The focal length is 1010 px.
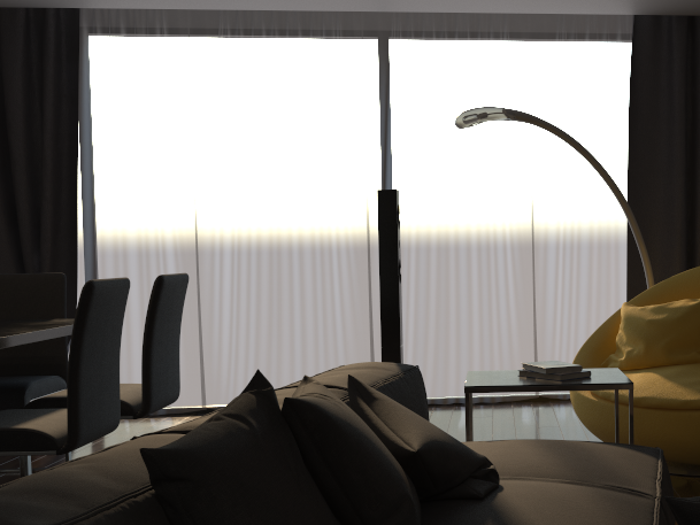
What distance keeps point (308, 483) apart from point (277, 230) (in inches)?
195

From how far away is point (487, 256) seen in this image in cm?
673

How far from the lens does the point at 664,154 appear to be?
6339 millimetres

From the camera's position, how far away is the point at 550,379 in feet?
11.9

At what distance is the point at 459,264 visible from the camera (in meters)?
6.78

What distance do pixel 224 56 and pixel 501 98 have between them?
1.79 meters

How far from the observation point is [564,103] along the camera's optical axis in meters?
6.66

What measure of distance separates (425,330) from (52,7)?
9.67 ft

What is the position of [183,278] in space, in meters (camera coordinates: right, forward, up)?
(-0.69, 4.46, -0.07)

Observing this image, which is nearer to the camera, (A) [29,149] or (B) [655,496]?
(B) [655,496]

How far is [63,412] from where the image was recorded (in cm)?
382

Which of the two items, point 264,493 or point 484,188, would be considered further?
point 484,188

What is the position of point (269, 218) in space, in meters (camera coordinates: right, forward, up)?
(-0.51, 6.83, 0.28)

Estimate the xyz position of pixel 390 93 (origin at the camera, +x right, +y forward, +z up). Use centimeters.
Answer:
(27, 676, 111)

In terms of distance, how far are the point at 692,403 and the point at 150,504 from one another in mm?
3059

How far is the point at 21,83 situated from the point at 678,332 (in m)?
4.26

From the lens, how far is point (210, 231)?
685 centimetres

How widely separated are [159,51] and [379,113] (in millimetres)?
1433

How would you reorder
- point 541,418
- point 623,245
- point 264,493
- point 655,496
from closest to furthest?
point 264,493
point 655,496
point 541,418
point 623,245

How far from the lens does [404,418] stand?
247cm

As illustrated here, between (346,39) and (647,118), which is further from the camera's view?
(346,39)

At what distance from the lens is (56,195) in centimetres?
672

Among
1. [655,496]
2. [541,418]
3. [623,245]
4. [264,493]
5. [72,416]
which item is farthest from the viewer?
[623,245]
